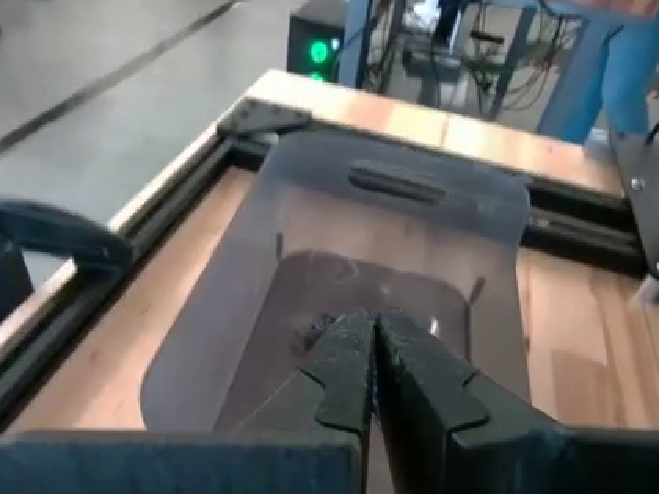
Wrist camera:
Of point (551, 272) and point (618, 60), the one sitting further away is point (618, 60).
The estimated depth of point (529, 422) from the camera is 6.1 cm.
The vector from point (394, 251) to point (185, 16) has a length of 330.3 cm.
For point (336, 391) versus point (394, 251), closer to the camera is point (336, 391).
